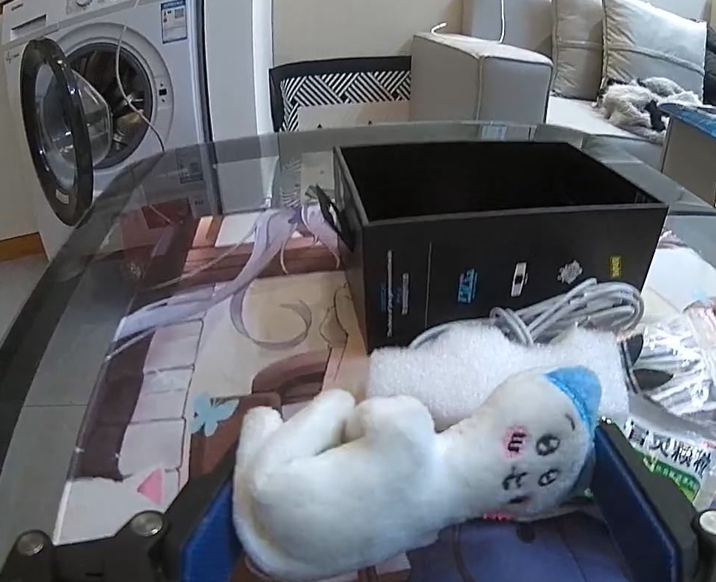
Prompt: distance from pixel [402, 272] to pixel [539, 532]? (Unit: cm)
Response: 12.8 cm

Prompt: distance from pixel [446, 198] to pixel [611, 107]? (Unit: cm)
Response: 109.5 cm

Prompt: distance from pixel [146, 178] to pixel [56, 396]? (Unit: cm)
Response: 35.6 cm

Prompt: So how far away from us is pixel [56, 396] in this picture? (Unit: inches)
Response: 8.5 in

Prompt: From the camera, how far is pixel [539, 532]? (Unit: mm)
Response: 146 mm

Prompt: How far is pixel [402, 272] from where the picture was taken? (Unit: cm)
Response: 20.9 cm

